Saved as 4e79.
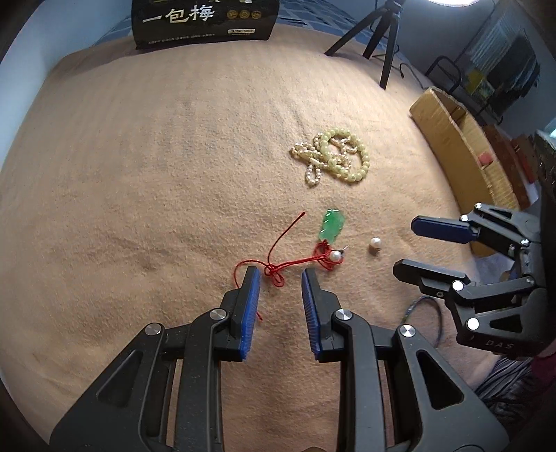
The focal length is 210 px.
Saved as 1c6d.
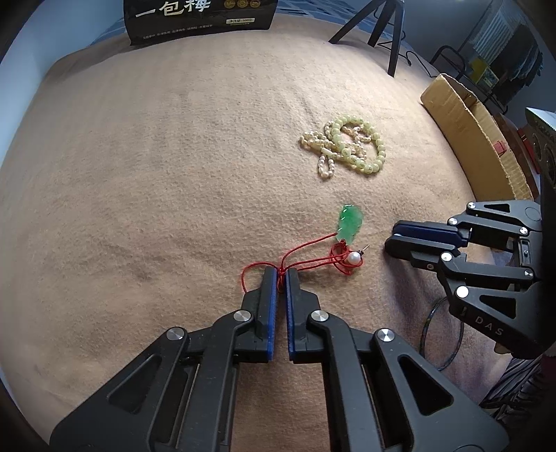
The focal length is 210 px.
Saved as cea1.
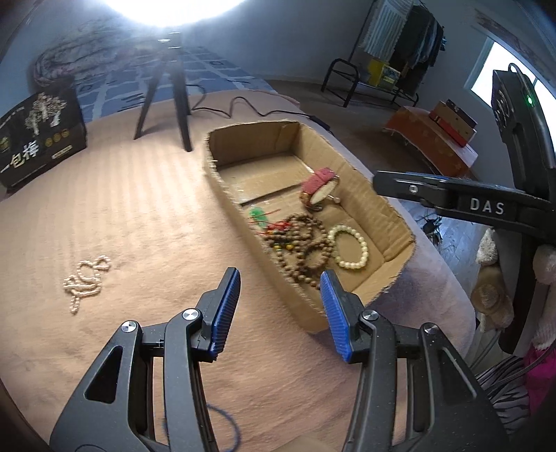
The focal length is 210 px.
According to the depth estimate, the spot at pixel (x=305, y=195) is 10.6 inches from the camera.
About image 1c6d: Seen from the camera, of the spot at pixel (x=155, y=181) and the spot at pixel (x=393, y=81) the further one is the spot at pixel (x=393, y=81).
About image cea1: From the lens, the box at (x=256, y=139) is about 12.0 inches away.
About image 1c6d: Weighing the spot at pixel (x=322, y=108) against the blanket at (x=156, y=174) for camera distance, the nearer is the blanket at (x=156, y=174).
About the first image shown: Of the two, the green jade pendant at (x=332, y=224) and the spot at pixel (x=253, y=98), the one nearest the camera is the green jade pendant at (x=332, y=224).
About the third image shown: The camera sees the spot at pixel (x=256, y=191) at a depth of 11.1 inches.
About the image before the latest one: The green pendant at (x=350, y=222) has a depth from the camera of 5.6 inches.
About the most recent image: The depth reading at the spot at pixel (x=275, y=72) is 62.5 inches.
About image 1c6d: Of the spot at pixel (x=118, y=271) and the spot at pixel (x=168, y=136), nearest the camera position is the spot at pixel (x=118, y=271).
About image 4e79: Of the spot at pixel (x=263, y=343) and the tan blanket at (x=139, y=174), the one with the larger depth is the tan blanket at (x=139, y=174).
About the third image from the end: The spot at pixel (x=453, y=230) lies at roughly 4.8 inches from the camera.
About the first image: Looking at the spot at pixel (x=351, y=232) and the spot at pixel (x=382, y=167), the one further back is the spot at pixel (x=382, y=167).
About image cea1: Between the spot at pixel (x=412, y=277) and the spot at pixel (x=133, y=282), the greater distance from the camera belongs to the spot at pixel (x=412, y=277).
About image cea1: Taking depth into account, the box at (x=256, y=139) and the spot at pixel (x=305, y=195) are 4.6 inches apart.
